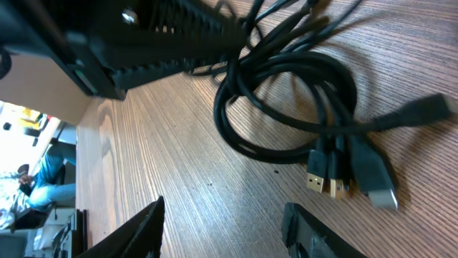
Q1. What's the straight-line gap from fingertip to the black plug at pixel [371, 164] in cm? No need to be exact.
A1. 10

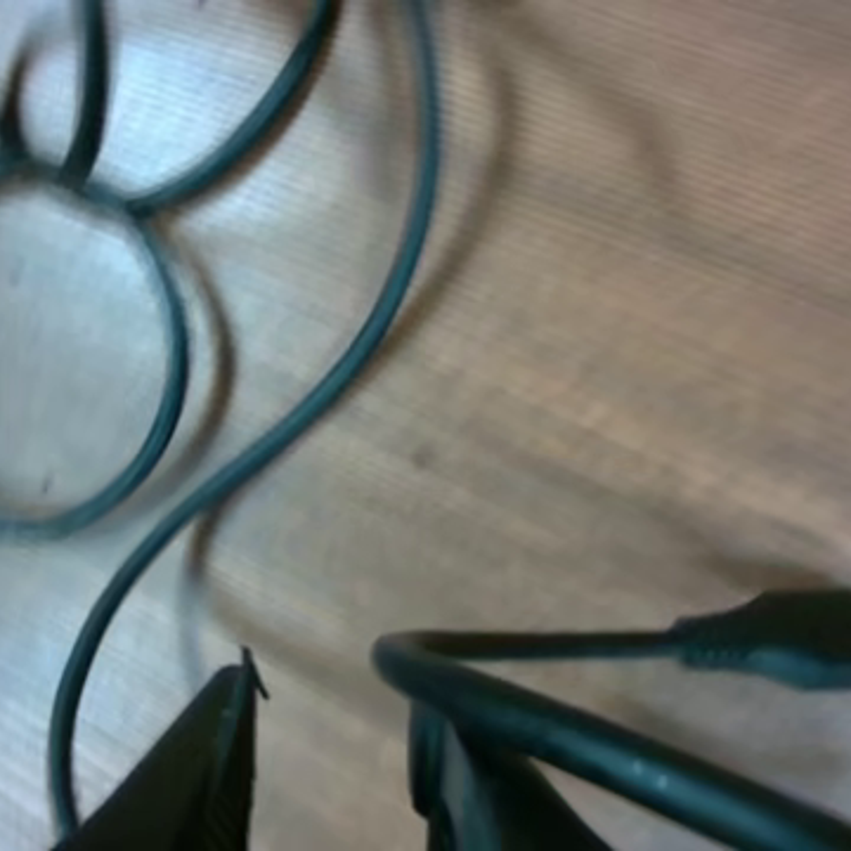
Q2. What's the straight-line gap from fingertip to the black plug in cm? No need to be exact.
A2. 12

